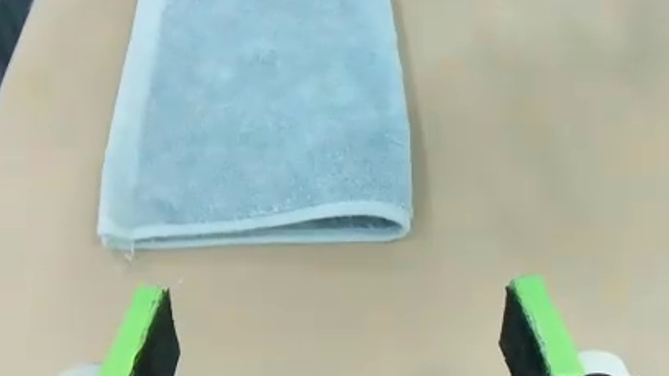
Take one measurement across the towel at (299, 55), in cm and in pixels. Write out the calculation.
True size ≈ 18.0 cm
Opposite edges: (125, 63), (397, 52)
Size in pixels = √((397 − 125)² + (63 − 52)²) = 272 px
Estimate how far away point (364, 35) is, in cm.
39.6
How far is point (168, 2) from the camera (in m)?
0.411
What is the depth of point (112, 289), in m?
0.287
